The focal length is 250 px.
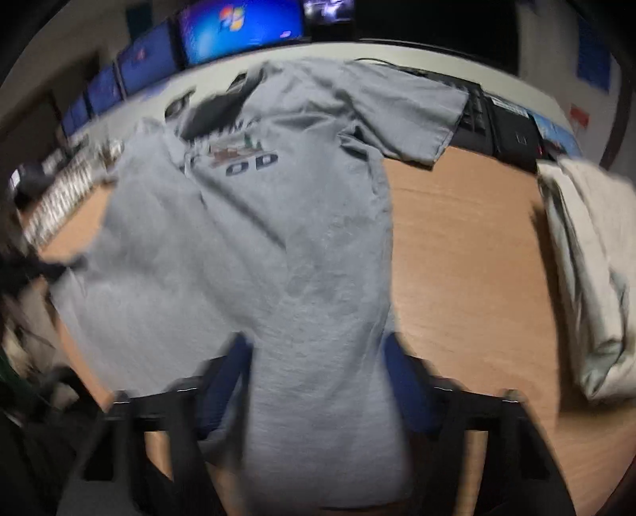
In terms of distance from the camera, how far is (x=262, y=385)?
115 millimetres

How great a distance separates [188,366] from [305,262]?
0.328 ft

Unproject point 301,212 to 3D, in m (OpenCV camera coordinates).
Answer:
(-0.010, -0.044, 0.181)

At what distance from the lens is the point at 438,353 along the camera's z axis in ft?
0.394

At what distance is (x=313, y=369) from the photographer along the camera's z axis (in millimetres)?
118

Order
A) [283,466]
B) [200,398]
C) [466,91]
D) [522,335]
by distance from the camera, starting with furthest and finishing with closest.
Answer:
[466,91], [522,335], [283,466], [200,398]

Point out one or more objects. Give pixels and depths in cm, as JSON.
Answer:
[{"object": "grey T-shirt", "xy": [278, 246], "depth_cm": 16.7}]

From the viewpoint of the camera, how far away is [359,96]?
26.2 cm

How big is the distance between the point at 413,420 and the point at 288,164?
0.221 m

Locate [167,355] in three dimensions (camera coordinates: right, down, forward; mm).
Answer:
(-96, 55, 132)

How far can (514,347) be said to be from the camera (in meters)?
0.111

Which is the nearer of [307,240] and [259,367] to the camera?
[259,367]

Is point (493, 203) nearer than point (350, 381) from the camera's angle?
No

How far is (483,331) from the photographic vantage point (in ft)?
0.398

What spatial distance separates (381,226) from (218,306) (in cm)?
12.3

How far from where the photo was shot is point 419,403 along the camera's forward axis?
0.073 m

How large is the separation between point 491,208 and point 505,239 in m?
0.035

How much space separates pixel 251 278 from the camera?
0.507 feet
